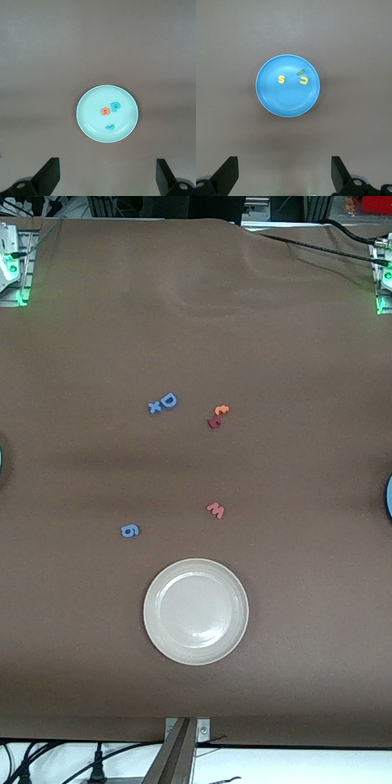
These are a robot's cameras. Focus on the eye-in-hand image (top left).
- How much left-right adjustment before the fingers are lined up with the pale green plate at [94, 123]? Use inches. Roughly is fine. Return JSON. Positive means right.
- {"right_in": -3}
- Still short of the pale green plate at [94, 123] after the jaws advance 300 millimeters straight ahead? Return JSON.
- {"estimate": true}
